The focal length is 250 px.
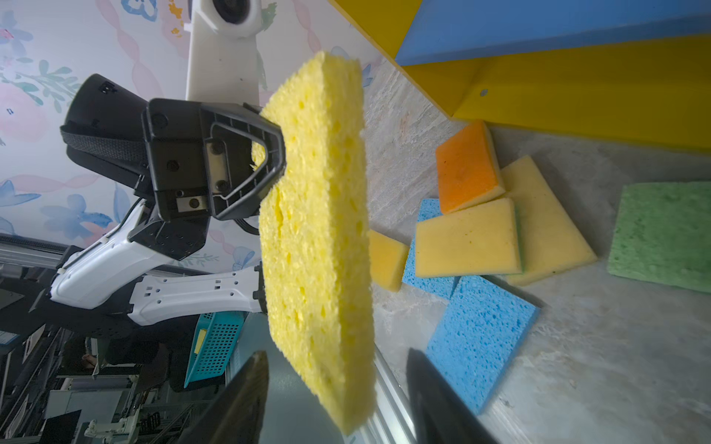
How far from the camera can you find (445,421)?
61 millimetres

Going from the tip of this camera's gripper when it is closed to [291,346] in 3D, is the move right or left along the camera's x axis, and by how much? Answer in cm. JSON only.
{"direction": "left", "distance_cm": 2.0}

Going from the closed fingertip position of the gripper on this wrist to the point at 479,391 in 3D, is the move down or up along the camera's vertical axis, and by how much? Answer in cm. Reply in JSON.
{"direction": "down", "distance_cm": 11.0}

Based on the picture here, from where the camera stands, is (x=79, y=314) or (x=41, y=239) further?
(x=41, y=239)

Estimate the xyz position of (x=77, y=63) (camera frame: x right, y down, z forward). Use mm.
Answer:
(-458, -264, 440)

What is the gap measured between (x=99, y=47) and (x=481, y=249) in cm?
68.1

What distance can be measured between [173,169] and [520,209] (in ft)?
1.030

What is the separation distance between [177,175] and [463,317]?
0.304 metres

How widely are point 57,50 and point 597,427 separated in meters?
0.835

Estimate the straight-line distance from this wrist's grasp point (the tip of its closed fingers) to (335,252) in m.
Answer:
0.044

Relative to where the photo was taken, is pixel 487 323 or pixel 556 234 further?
pixel 487 323

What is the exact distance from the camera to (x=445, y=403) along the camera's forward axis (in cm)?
6.5

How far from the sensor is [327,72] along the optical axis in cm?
7.1

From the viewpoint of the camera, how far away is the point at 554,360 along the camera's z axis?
0.224 m

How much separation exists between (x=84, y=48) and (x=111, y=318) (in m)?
0.440

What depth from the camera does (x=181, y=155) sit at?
0.153m

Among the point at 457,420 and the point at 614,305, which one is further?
the point at 614,305

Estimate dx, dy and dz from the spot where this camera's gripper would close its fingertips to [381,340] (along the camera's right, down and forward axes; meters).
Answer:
(0.070, 0.120, 0.286)

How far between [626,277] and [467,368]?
6.08 inches

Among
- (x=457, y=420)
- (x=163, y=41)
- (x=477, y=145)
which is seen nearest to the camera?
(x=457, y=420)

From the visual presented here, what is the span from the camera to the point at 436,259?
0.306 metres

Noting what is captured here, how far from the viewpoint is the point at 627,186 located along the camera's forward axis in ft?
0.675

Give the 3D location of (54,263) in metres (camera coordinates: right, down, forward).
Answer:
(-0.634, 0.088, 0.558)

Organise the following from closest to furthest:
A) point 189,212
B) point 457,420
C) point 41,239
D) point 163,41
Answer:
point 457,420 → point 189,212 → point 163,41 → point 41,239

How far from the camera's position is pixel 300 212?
9.4cm

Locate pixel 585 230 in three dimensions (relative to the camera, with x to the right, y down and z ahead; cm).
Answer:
(23.3, 0.8, 23.2)

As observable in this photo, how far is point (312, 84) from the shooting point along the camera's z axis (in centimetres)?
7.6
